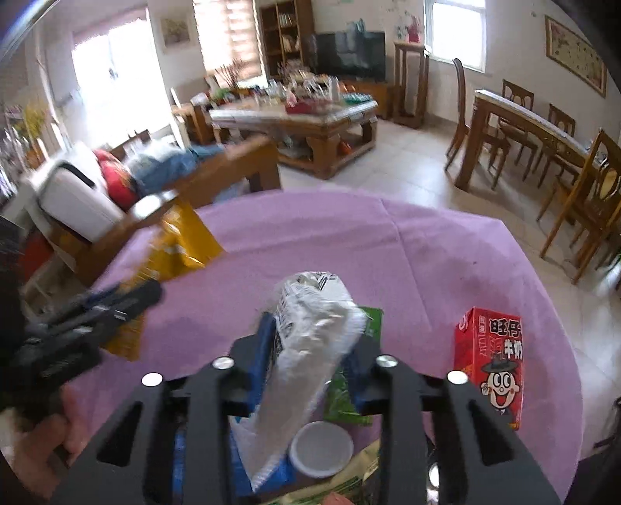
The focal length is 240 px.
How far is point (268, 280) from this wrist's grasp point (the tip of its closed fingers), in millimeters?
82

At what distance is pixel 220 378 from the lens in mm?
68

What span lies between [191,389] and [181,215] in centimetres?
13.6

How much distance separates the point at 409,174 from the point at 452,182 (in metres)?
0.363

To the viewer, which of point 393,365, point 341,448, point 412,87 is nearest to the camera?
point 393,365

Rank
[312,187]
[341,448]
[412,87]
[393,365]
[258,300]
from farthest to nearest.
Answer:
[412,87] > [312,187] > [258,300] > [341,448] > [393,365]

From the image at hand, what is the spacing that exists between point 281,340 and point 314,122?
1516mm

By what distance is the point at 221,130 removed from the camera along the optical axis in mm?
2060

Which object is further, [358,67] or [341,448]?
[358,67]

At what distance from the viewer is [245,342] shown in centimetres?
9.1

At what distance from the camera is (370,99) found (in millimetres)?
1605

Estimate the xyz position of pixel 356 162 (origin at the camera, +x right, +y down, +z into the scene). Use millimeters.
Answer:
(415, -794, 1783)

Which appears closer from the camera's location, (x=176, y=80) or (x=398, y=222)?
(x=398, y=222)

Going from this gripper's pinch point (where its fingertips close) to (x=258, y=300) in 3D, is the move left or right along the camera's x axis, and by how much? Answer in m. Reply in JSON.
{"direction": "left", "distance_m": 0.039}

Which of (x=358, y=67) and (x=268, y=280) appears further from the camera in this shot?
(x=358, y=67)

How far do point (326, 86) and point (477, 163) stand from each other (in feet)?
5.241

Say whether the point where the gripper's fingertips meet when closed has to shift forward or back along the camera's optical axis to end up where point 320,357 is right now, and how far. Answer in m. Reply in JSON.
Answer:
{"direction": "back", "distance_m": 0.044}

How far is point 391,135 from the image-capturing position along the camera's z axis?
215.1 centimetres

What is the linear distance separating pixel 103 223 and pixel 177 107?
112.23 inches

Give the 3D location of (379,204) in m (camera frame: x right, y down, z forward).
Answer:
(0.082, -0.063, 0.253)

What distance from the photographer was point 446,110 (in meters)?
2.187

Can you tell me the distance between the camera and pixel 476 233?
0.214 m

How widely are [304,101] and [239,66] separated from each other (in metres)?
2.436

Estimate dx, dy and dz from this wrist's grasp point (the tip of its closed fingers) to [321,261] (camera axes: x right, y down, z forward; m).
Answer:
(0.013, -0.036, 0.080)

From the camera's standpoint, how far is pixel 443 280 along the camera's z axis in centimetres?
18.3

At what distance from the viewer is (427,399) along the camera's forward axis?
0.061 metres

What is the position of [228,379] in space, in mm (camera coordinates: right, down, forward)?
(-26, 40, 71)
